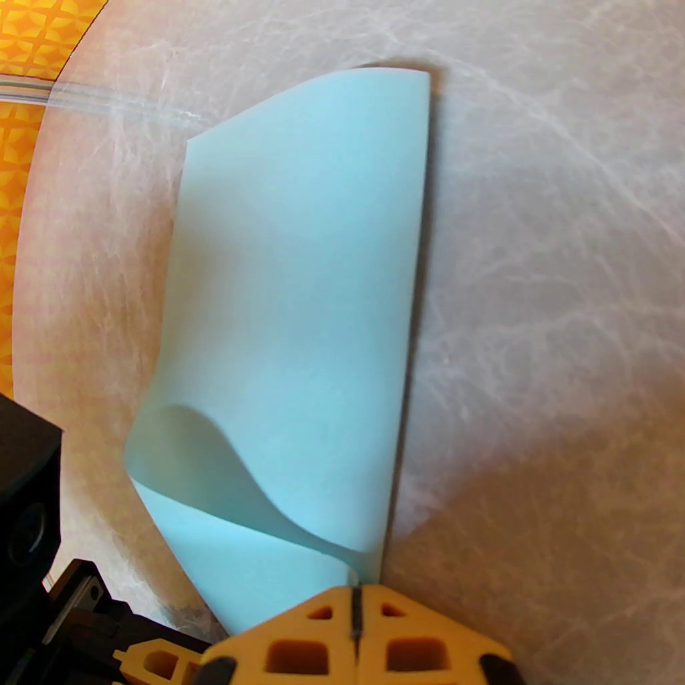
please estimate depth for the paper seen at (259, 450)
Use centimeters. Use a full sentence.
From the viewpoint of this photo, the paper is 10.9 centimetres away.
How far left or right should I steer the arm to line up with the paper? Use centimeters. Use a full sentence.
Compared with the fingertips, the paper sits off to the side by 2.4 centimetres left.
